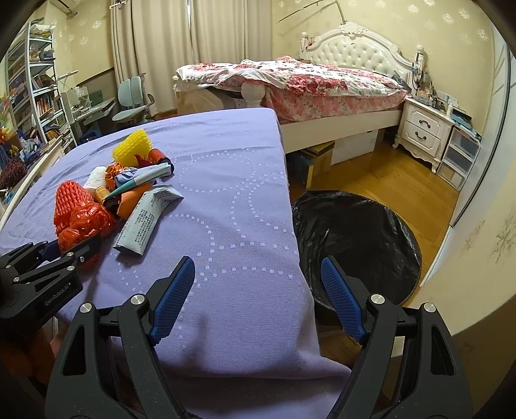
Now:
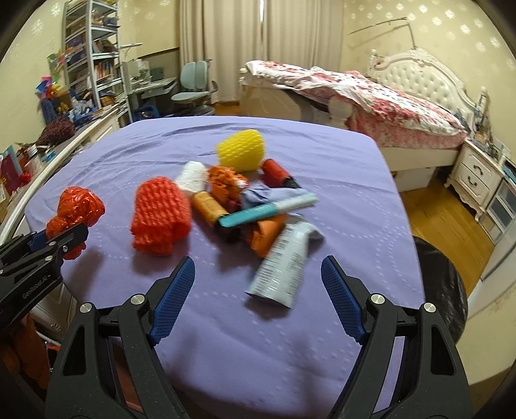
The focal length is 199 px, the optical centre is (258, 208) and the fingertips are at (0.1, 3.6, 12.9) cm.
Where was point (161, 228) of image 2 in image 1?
[67, 214]
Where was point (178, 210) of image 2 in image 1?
[76, 199]
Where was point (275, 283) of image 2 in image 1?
[125, 234]
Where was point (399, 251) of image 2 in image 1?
[261, 195]
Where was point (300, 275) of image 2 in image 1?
[146, 226]
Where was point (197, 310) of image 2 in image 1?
[100, 274]
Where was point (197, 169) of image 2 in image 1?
[99, 171]
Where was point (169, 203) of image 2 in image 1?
[71, 196]
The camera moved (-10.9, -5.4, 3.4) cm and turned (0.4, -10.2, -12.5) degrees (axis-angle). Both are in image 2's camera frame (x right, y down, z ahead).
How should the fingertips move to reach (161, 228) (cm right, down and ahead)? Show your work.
Match in image 1: (67, 214)
Lens distortion: too large to triangulate
Estimated depth ≈ 15.7 cm
Right of the camera ≈ -8.5 cm
Down from the camera ≈ 1.7 cm
From the fingertips = (right, down, depth) - fingertips = (-8.5, 1.7, 15.7) - (0.1, 3.6, 12.9) = (-8.6, -1.9, 2.8) cm
If I closed now, would that point be between the fingertips? no
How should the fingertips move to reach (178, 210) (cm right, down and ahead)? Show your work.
Match in image 1: (76, 199)
Lens distortion: too large to triangulate
Estimated depth ≈ 16.3 cm
Right of the camera ≈ -6.9 cm
Down from the camera ≈ 0.2 cm
From the fingertips = (right, down, depth) - fingertips = (-6.9, 0.2, 16.3) - (0.1, 3.6, 12.9) = (-7.0, -3.4, 3.4) cm
If I closed now, would that point be between the fingertips? no
